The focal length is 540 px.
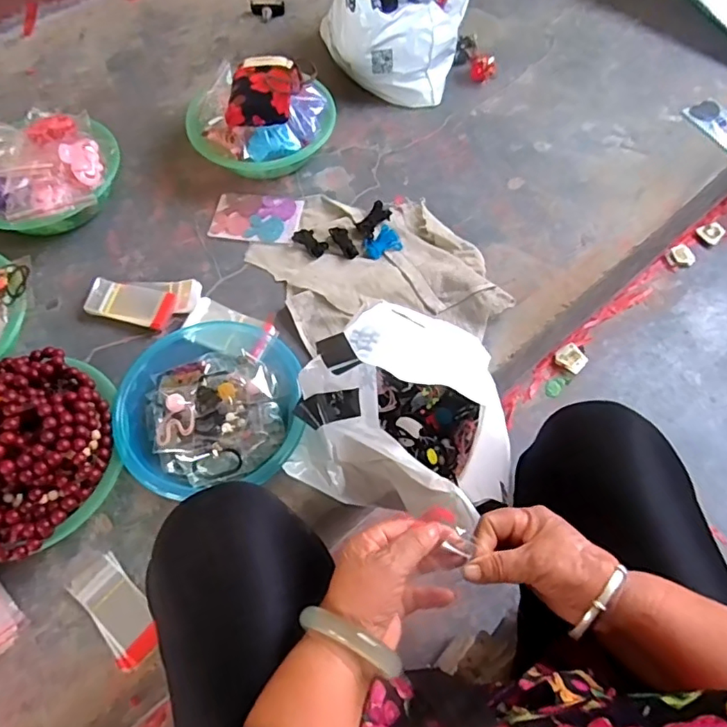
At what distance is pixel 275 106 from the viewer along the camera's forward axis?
80.6 centimetres

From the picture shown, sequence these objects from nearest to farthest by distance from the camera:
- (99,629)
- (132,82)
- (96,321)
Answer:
(99,629) < (96,321) < (132,82)

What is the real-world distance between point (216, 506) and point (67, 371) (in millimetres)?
356

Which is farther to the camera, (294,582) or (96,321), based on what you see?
(96,321)

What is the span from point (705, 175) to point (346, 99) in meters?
0.647

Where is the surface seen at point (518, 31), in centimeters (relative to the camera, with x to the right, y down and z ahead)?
(32.6, -69.9, 114.4)

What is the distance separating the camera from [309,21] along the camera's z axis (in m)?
1.153

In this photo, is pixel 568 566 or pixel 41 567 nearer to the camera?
pixel 568 566

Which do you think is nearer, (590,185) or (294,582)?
(294,582)

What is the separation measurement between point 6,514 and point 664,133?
3.890 feet

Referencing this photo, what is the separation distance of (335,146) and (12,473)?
0.709 m

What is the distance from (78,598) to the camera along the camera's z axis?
0.622 meters

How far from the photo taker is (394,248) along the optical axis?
33.81 inches

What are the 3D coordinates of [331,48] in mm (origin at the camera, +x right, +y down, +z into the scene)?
(-60, -599, 1031)

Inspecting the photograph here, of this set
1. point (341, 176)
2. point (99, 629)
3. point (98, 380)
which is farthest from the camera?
point (341, 176)

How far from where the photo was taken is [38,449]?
57.4 cm

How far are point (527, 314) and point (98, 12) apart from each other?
1114 mm

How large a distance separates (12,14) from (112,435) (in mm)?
1055

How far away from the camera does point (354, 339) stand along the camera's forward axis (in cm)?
56.0

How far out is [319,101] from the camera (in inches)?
34.98

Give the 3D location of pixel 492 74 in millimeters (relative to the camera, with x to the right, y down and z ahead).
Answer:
(251, -560, 1054)

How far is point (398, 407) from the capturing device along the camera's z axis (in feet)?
2.296

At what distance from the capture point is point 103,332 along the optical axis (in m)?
0.782
